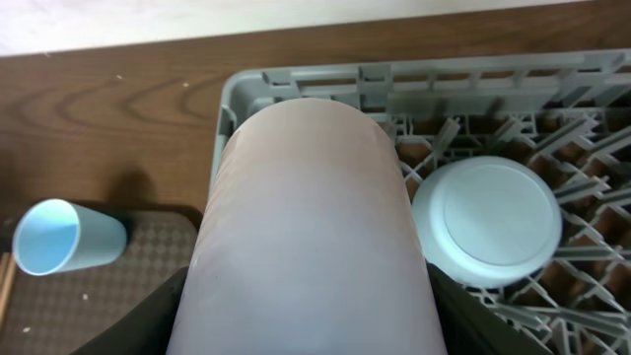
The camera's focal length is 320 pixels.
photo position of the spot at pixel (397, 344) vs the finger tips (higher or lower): Lower.
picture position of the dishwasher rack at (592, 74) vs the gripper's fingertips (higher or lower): Higher.
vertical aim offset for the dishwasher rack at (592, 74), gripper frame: 3.6 cm up.
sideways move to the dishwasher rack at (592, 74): 24.9 cm to the right.
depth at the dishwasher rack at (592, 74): 28.4 cm.
